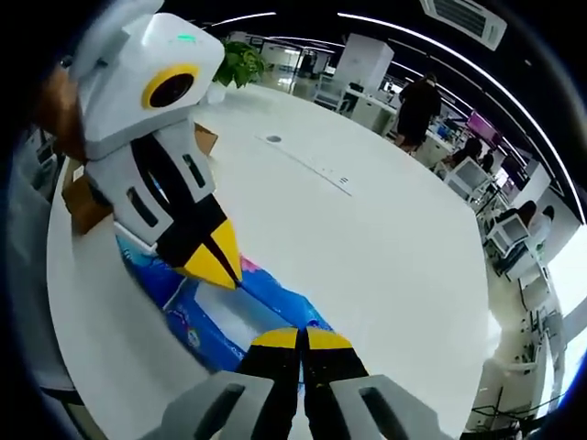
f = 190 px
Q1. Depth estimate for point (x=304, y=119), please. Use inches. Digits only.
A1. 24.6

Q2. Along the viewing direction, how far away is point (x=224, y=124)? Use inches. Digits only.
A2. 18.1

Q3. Estimate the camera's range to point (x=297, y=290). Use inches. Digits only.
A3. 8.7

Q4. What's the 3D distance point (x=406, y=382) to point (x=224, y=124)? Use inches. Digits only.
A4. 27.2

Q5. how far is it point (x=304, y=119) to point (x=155, y=354)
Use inches. Digits only.
A5. 30.0

